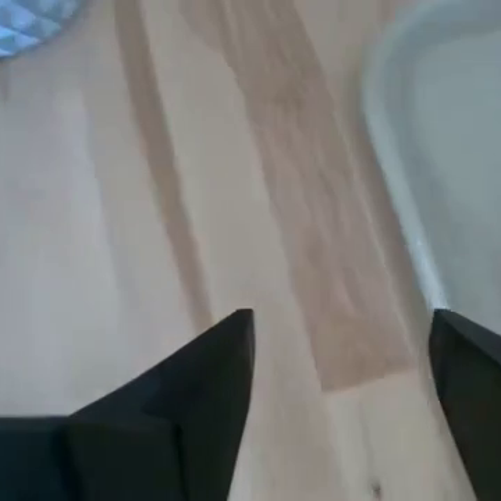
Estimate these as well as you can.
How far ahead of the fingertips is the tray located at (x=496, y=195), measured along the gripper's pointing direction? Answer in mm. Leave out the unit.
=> 129
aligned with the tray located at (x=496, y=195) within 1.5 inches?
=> No
